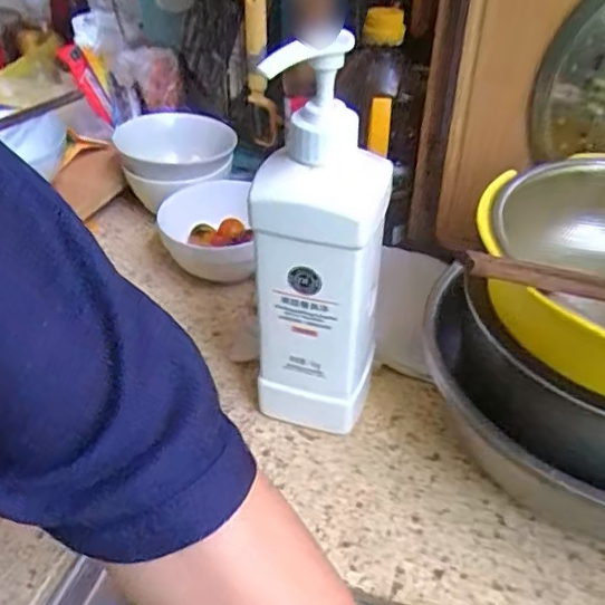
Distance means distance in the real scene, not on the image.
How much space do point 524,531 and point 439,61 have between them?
15.59 inches

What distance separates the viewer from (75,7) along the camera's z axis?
31.41 inches

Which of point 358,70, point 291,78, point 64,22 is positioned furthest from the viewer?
point 64,22

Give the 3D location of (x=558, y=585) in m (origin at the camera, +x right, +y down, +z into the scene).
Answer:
(0.166, 0.183, 0.411)

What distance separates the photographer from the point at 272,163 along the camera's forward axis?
39.4 centimetres

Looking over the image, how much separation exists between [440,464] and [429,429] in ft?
0.12

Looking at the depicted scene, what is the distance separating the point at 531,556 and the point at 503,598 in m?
0.04

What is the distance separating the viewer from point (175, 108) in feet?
2.56

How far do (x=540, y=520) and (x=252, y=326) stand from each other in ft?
1.04

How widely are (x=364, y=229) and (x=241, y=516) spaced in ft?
0.61

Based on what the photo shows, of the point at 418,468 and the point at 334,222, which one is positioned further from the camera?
the point at 418,468

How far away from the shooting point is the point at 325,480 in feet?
1.54

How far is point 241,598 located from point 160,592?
35mm

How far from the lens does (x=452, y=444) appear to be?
0.49 meters

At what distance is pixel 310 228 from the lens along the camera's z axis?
382 millimetres

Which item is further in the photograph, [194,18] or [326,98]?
[194,18]

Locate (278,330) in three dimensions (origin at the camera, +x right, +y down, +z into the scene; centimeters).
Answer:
(-1.7, 2.0, 45.0)

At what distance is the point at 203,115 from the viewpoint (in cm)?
74.0

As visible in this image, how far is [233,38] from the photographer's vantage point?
703 mm

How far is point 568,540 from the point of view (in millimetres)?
435

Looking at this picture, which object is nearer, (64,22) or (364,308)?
(364,308)

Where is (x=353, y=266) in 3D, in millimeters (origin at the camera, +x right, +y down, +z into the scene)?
(32, -23, 396)

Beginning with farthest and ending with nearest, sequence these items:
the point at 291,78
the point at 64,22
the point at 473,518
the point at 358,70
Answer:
the point at 64,22 → the point at 291,78 → the point at 358,70 → the point at 473,518
